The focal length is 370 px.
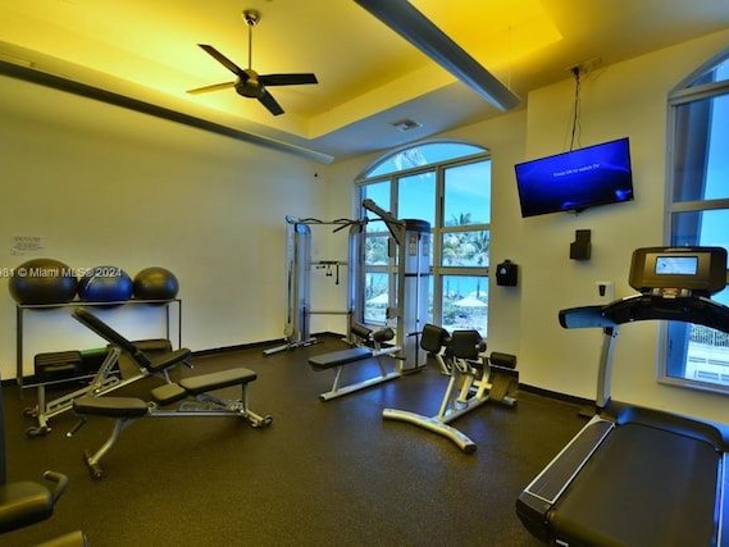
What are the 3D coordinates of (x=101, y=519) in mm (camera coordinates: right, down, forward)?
(-1413, 1323, 2013)

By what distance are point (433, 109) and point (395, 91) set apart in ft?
1.68

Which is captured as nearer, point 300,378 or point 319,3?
point 319,3

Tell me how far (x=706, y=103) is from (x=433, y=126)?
2.80 metres

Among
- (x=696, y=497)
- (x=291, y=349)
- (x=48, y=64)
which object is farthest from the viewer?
(x=291, y=349)

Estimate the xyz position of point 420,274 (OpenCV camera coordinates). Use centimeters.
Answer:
(74, 2, 486)

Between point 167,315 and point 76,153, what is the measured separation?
2159mm

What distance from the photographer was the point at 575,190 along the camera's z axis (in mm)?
3627

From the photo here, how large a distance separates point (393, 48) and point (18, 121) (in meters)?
4.01

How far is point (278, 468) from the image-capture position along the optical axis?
2.53m

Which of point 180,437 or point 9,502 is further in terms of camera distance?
point 180,437

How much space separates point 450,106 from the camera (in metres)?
4.44

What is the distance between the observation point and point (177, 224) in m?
5.10

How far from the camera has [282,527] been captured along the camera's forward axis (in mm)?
1973

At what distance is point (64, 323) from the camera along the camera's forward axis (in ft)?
14.1

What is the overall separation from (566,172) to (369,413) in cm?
300

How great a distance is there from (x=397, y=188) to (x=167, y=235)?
3.50 metres

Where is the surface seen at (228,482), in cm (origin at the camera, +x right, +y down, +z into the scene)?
(-86, 132, 237)

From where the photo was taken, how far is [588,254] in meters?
3.63

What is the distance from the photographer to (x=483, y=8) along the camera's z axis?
126 inches

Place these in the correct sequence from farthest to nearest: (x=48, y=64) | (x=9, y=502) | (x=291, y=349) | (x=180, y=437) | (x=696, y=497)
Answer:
1. (x=291, y=349)
2. (x=48, y=64)
3. (x=180, y=437)
4. (x=696, y=497)
5. (x=9, y=502)

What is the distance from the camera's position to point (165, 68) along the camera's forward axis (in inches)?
170

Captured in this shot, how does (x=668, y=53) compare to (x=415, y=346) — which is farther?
(x=415, y=346)
